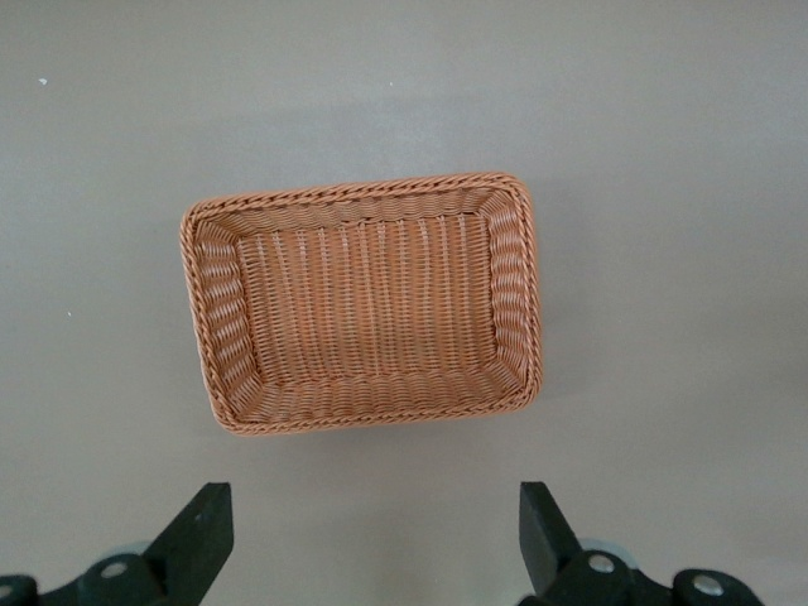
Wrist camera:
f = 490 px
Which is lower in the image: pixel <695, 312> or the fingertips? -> the fingertips
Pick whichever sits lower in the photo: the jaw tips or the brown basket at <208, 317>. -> the jaw tips
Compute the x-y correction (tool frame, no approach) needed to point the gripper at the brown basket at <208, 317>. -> 186 mm left, then 26 mm up
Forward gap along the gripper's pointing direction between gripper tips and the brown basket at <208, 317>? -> 318 mm
